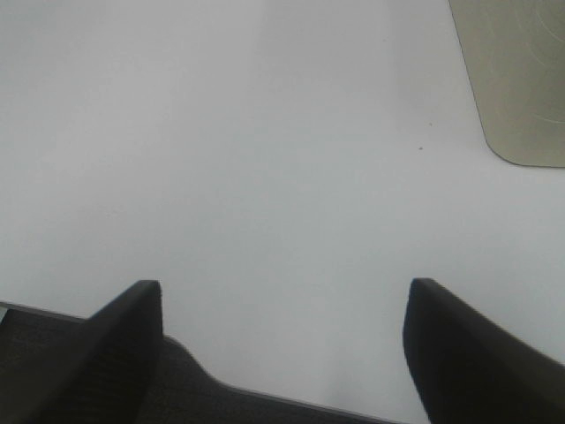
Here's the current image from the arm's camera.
[request] Which of the surface at (68, 16) and the surface at (290, 125) is at the greater distance from the camera?
[reply] The surface at (68, 16).
[request] Could you figure out which of the surface at (267, 298) and the bare white table at (266, 150) is farther away?
[reply] The bare white table at (266, 150).
[request] Find the real distance, not the image one, between the bare white table at (266, 150) and the surface at (40, 238). [inches] No need to be exact.
[reply] 8 in.
[request] Which sits in front relative to the camera, the surface at (457, 289) or the surface at (536, 183)?
[reply] The surface at (457, 289).
[request] Work out how far the surface at (184, 254) is from the camera's viewpoint. [inches] No need to be exact.
[reply] 13 in.
[request] Say the depth of the surface at (40, 238). [inches] No need to be exact.
[reply] 14 in.
[request] Next, the distance between the surface at (536, 183) and the surface at (184, 254). [inches] No need to be exact.
[reply] 12 in.
